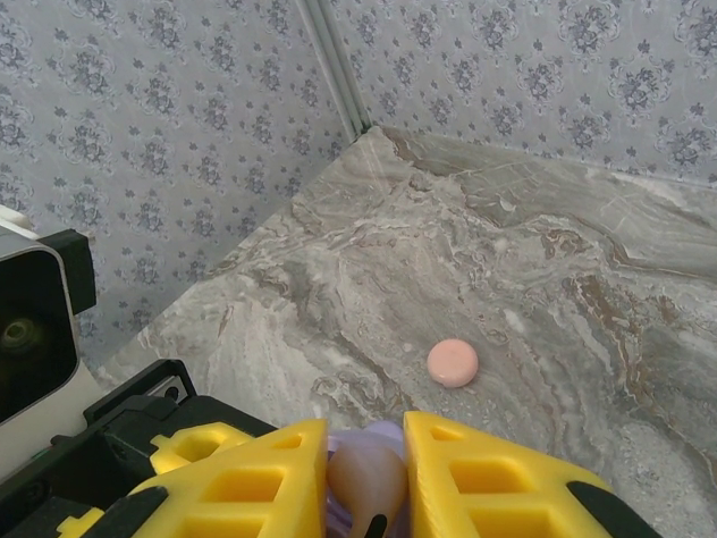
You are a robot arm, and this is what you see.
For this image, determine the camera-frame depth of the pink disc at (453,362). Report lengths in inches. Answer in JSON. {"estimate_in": 16.8}
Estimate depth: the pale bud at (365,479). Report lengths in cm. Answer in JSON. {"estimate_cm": 8.5}
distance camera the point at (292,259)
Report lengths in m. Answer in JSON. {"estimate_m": 0.641}
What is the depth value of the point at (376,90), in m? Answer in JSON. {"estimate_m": 0.791}
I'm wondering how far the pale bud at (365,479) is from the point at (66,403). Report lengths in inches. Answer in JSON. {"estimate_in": 4.1}
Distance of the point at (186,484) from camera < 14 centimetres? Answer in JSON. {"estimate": true}
